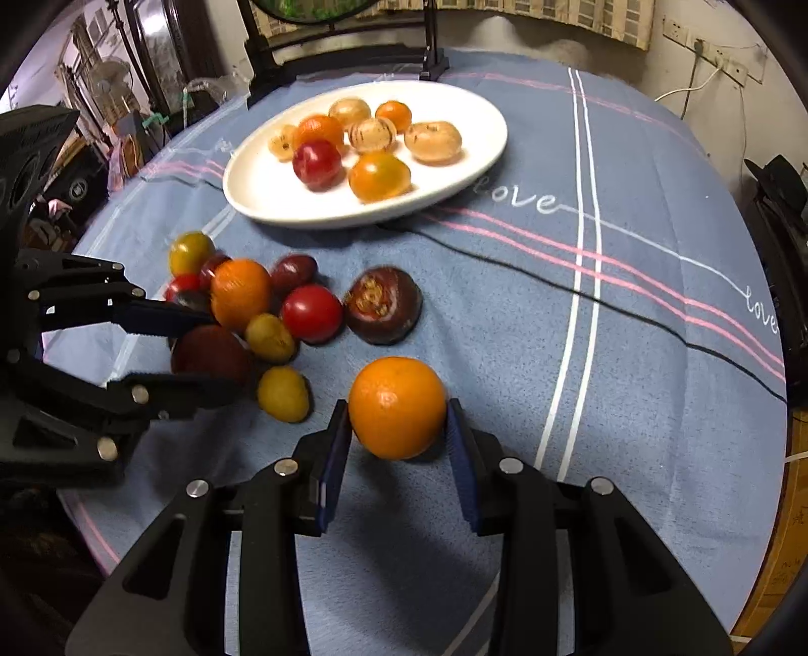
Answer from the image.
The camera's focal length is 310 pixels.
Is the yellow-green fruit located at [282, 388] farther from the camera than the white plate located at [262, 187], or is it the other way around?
the white plate
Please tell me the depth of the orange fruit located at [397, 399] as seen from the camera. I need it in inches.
Depth: 4.0 inches.
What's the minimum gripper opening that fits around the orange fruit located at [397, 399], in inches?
The orange fruit located at [397, 399]: about 1.4 inches.
